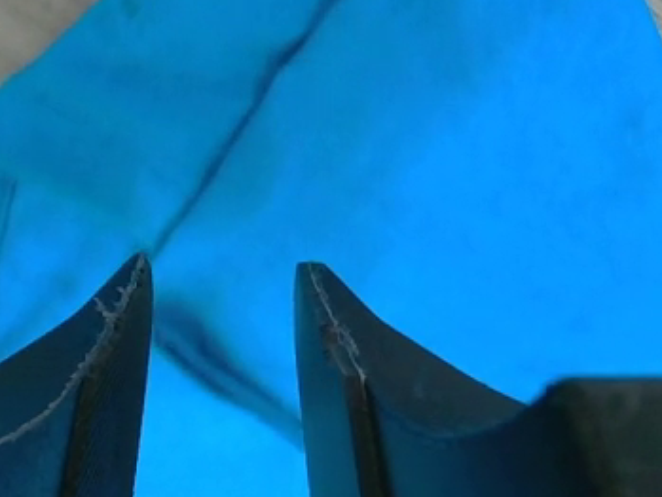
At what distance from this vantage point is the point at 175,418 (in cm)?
19.4

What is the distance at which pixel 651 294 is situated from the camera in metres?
0.210

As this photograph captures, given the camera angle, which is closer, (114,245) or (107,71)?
(107,71)

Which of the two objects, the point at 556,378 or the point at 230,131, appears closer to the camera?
the point at 230,131

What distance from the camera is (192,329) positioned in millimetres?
185

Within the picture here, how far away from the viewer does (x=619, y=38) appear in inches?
6.82

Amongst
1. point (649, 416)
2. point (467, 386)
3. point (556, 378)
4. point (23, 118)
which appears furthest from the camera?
point (556, 378)

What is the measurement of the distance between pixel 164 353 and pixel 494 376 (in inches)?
3.54

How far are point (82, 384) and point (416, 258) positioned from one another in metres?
0.119

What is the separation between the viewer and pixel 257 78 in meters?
0.163

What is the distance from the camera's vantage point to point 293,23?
16.0 centimetres

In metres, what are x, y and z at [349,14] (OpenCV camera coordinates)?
(0.004, -0.051, 0.160)

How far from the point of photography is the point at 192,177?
0.550 ft

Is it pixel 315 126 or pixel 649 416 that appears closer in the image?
pixel 649 416

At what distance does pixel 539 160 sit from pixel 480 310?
0.042 metres

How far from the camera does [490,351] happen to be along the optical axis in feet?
0.684

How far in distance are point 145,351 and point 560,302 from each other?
121 millimetres

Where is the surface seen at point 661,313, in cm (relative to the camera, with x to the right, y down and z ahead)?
(8.8, 1.7, 21.3)

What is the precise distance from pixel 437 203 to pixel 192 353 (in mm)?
71

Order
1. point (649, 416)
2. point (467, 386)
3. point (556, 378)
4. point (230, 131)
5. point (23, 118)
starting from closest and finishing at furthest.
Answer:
point (649, 416) < point (467, 386) < point (23, 118) < point (230, 131) < point (556, 378)

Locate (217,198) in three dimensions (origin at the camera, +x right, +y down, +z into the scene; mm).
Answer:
(-27, -12, 172)

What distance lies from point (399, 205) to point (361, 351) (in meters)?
0.091

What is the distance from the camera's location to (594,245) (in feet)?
0.655
